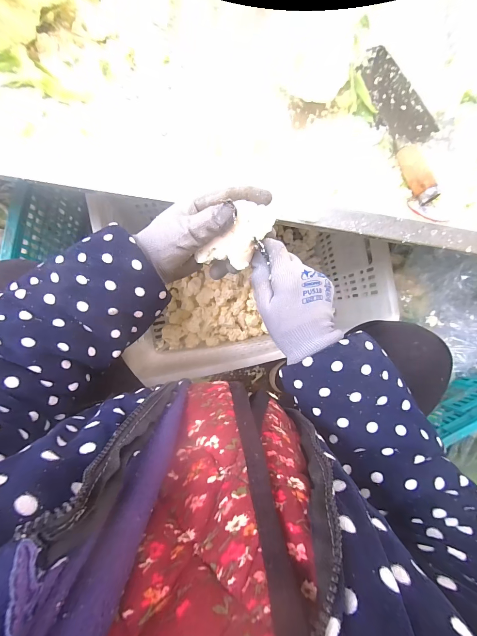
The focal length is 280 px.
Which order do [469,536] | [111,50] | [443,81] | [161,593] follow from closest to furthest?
[161,593] → [469,536] → [111,50] → [443,81]

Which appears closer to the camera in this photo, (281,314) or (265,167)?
(281,314)

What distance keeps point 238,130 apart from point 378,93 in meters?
0.225

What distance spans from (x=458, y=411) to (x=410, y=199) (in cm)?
48.1

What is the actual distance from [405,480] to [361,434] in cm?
4.6

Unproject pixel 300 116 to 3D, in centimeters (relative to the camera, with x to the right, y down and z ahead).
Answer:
(9.3, -29.9, 42.4)

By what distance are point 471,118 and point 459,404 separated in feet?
1.848

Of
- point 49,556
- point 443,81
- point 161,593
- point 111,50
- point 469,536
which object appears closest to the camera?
point 49,556

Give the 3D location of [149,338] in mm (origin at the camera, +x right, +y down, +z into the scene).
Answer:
(-217, 49, 695)

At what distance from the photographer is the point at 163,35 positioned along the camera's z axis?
40.4cm

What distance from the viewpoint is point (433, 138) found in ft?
1.472

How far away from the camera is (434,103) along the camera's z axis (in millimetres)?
460

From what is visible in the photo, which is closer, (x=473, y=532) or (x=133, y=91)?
(x=473, y=532)

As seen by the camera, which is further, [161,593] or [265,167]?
[265,167]

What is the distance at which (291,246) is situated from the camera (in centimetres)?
76.3

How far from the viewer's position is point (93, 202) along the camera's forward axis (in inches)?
17.86

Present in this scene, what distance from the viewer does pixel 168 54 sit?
401mm

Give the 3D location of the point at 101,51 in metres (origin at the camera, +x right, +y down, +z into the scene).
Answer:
(-0.184, -0.356, 0.381)

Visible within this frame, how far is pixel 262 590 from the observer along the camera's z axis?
126 mm

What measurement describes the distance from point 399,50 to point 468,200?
27.7cm

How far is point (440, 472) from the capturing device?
0.238m

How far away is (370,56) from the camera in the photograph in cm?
43.9

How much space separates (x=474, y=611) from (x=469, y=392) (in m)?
0.659
